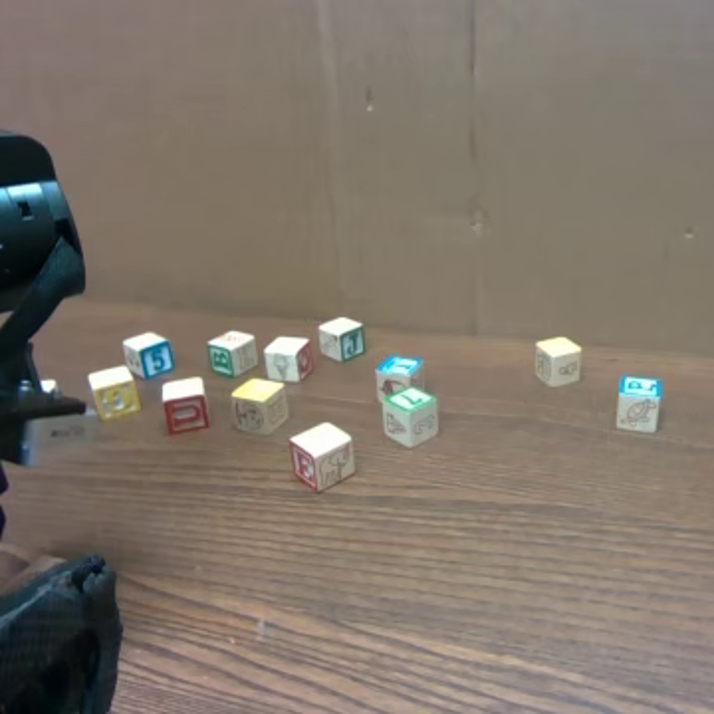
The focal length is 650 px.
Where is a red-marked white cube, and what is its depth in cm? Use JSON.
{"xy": [185, 389], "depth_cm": 49.1}
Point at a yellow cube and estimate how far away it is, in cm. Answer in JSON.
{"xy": [258, 405], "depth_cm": 47.8}
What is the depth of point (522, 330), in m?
0.634
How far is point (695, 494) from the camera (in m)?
0.409
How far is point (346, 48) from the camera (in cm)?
57.3
